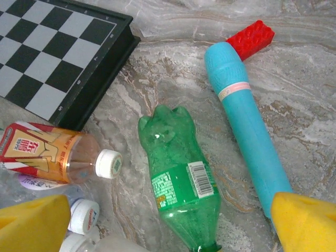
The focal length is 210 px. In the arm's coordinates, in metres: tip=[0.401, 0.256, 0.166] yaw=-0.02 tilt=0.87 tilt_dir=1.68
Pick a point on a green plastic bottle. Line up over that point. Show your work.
Green plastic bottle: at (178, 178)
Spot straight below the gripper: (186, 210)
Gap right in the picture ≈ -0.005 m
Gap up in the picture ≈ 0.025 m
Picture right, in the arm's axes = (cos(yaw), sin(yaw)) = (cos(-0.02), sin(-0.02)) = (1.000, -0.020)
Picture up, in the arm's axes = (-sin(yaw), cos(yaw)) = (0.020, 1.000)
Move = gap right × picture right + gap up × picture up = -0.005 × (1.000, -0.020) + 0.025 × (0.020, 1.000) = (-0.005, 0.025) m
Goal = tip + move = (0.401, 0.256) + (-0.005, 0.025) = (0.396, 0.281) m
Length of the move = √((-0.005)² + 0.025²) = 0.025 m
Already lined up (within 0.02 m)? 0.025 ≥ 0.02, so no
